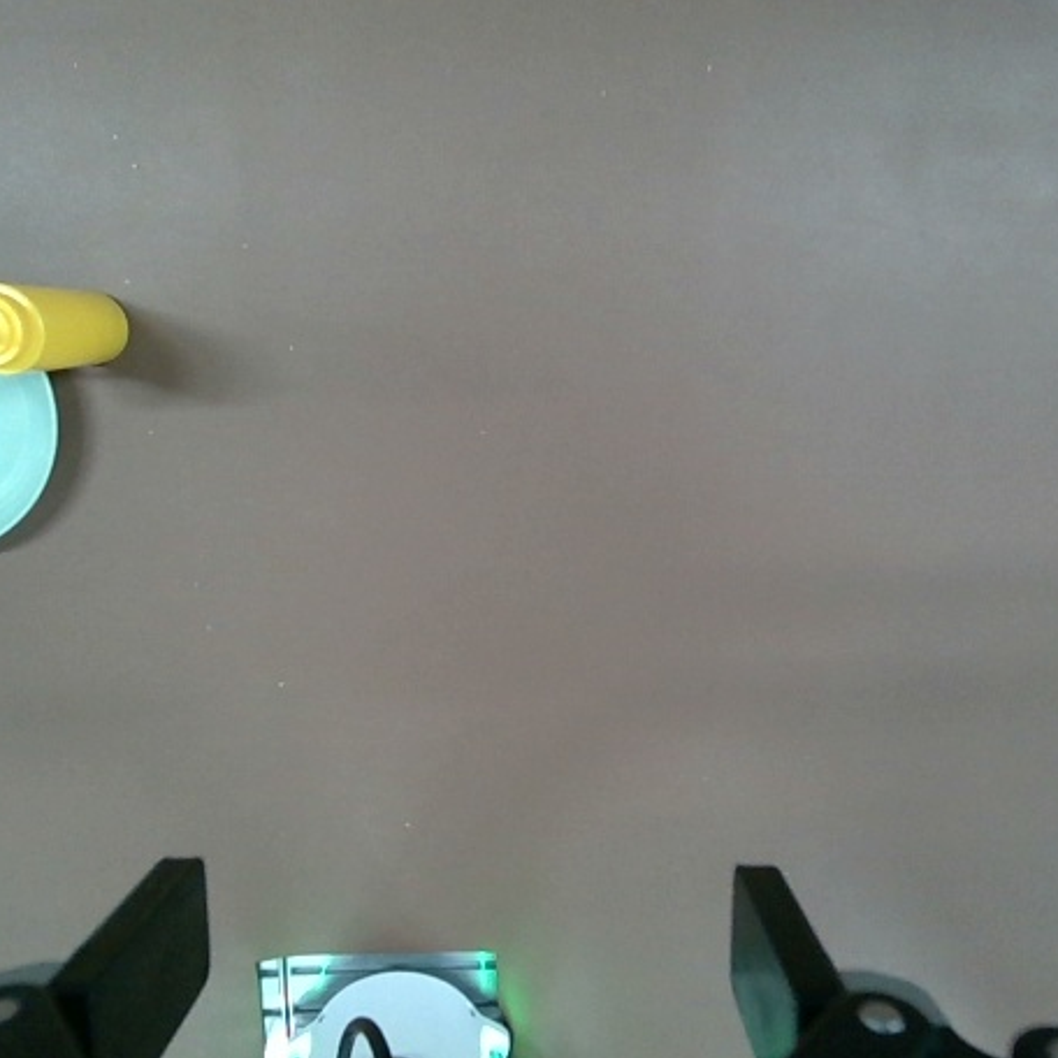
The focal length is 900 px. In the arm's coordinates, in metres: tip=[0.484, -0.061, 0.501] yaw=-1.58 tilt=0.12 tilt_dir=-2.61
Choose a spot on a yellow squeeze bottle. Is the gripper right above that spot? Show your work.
Yellow squeeze bottle: pixel (45, 330)
Spot straight below the gripper: (471, 490)
Error right in the picture ≈ -0.225 m
Error up in the picture ≈ 0.111 m
Picture right, in the arm's axes = (cos(yaw), sin(yaw)) = (cos(-1.58), sin(-1.58)) = (-0.009, -1.000)
Picture up, in the arm's axes = (-sin(yaw), cos(yaw)) = (1.000, -0.009)
Move = error right · picture right + error up · picture up = -0.225 · (-0.009, -1.000) + 0.111 · (1.000, -0.009) = (0.113, 0.224) m
Goal = tip + move = (0.484, -0.061) + (0.113, 0.224) = (0.597, 0.163) m
Distance to move = √(0.113² + 0.224²) = 0.251 m
Lined up (within 0.02 m)? 0.251 ≥ 0.02, so no
